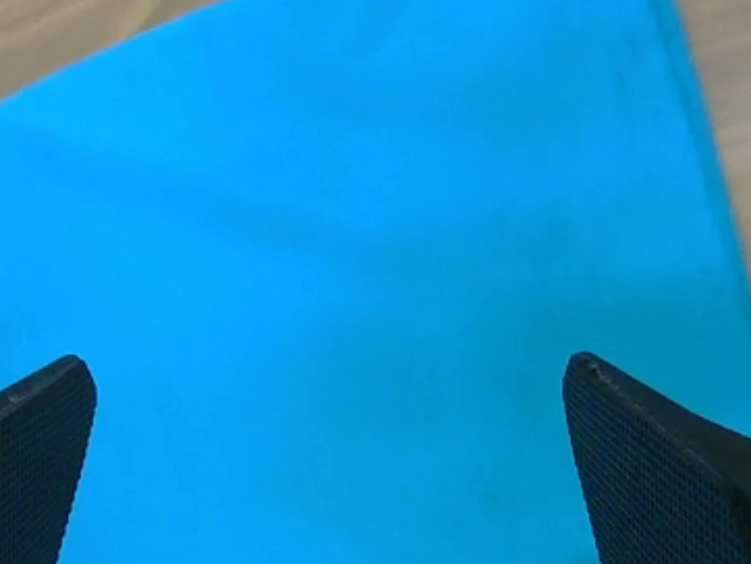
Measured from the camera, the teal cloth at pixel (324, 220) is 0.290 m away.
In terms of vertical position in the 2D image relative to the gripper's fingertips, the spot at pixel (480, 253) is further up.
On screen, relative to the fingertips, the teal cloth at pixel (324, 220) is higher.
